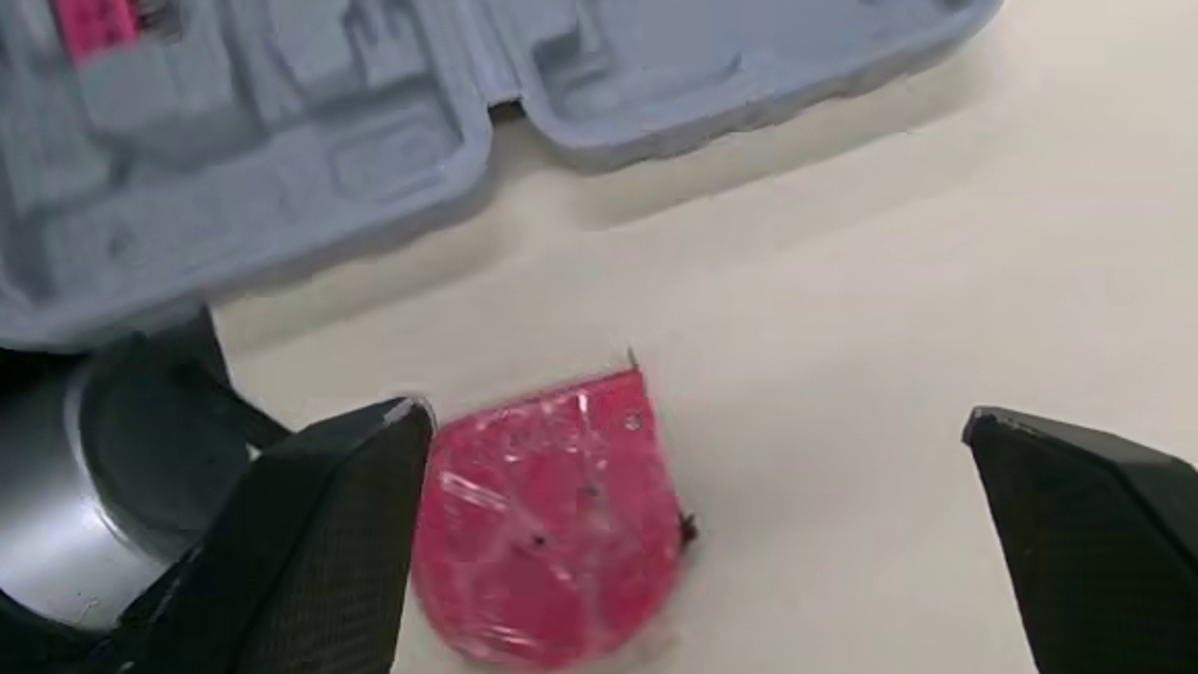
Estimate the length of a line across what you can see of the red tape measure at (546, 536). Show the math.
Real span ≈ 5.5 cm
Edges: (502, 404), (588, 661)
Span in the image = √((588 - 502)² + (661 - 404)²) = 271 px
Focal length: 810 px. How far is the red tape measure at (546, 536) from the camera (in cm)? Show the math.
Distance from the camera = focal length · real span / span in the image = 810 · 5.5 / 271 = 16.4 cm
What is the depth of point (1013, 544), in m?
0.094
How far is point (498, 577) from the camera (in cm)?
16.5
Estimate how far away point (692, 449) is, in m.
0.186
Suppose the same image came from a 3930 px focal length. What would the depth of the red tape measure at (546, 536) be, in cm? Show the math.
Distance from the camera = focal length · real span / span in the image = 3930 · 5.5 / 271 = 79.8 cm
